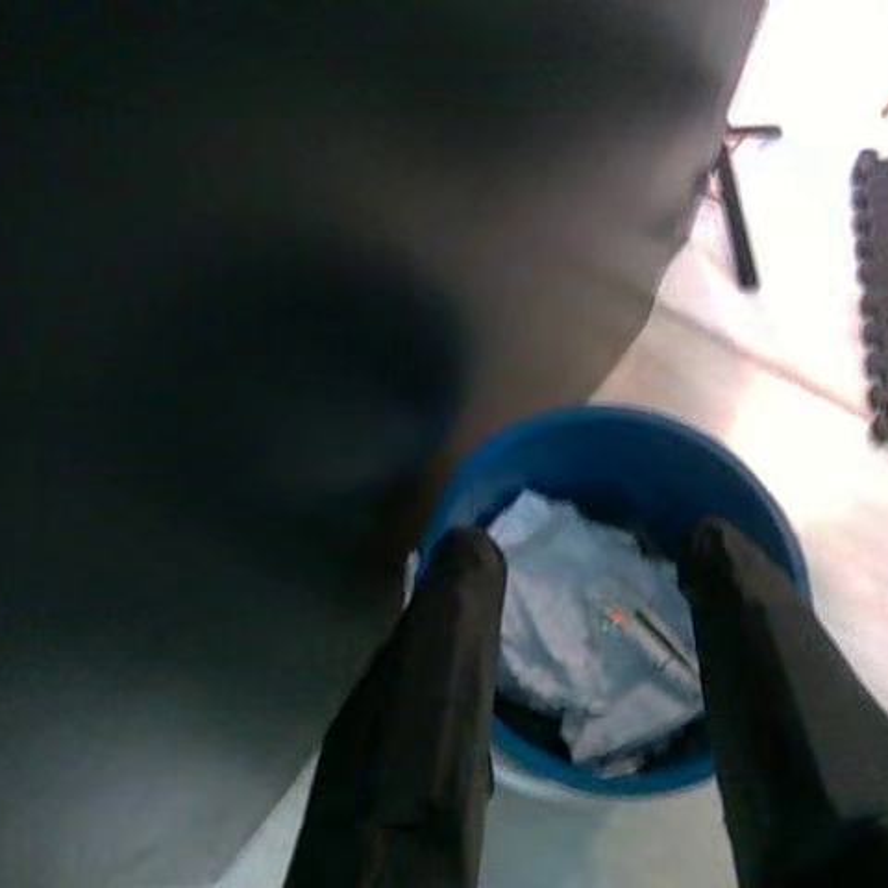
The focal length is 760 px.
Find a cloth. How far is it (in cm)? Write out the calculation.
Location: (579, 666)
Edge pixels: (591, 523), (603, 761)
Size in the image = √((603 − 591)² + (761 − 523)²) = 238 px
True size ≈ 19.2 cm
Distance from the camera = focal length × true size / size in the image = 760 × 19.2 / 238 = 61.3 cm
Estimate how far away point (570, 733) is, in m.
0.594
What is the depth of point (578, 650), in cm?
61.0
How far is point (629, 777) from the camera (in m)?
0.487
